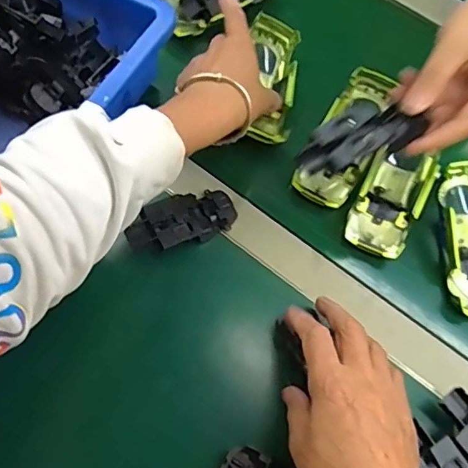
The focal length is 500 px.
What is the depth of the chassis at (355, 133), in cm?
38.2
